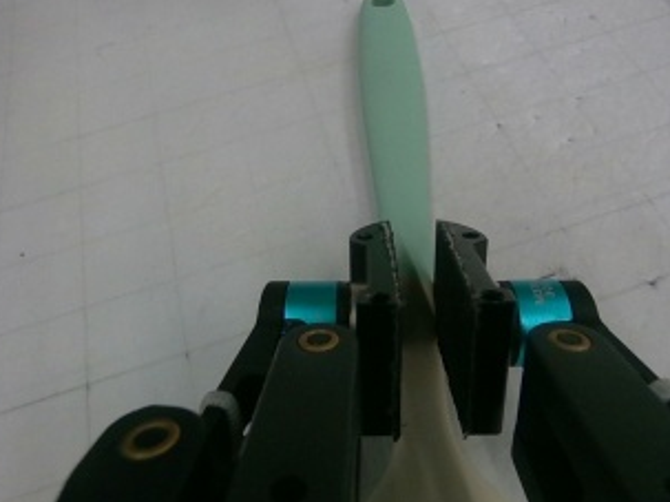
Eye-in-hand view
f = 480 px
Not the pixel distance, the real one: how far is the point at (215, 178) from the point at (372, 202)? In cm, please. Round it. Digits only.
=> 5
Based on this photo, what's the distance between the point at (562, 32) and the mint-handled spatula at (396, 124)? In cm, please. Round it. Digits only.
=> 7
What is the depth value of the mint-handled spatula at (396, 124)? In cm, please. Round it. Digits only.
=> 13
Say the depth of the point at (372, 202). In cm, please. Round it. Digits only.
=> 12
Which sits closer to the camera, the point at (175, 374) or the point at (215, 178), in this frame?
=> point at (175, 374)
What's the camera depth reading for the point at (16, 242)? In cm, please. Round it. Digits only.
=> 14
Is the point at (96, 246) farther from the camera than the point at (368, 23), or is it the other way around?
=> point at (368, 23)
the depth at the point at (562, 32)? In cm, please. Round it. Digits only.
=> 15
